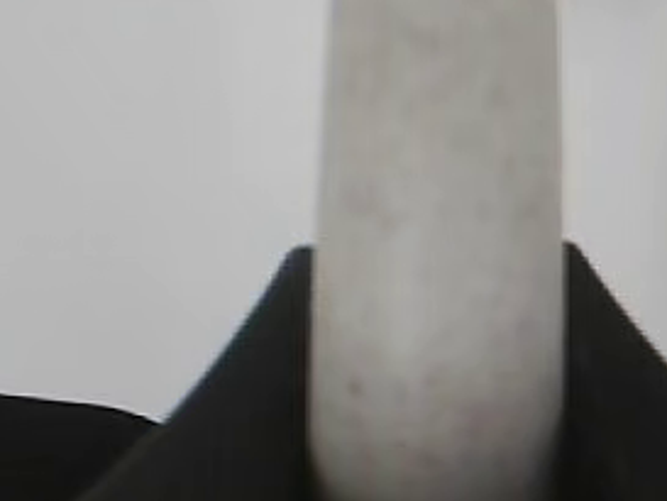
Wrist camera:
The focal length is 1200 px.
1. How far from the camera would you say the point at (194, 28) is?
About 0.311 m from the camera.
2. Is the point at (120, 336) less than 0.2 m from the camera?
no
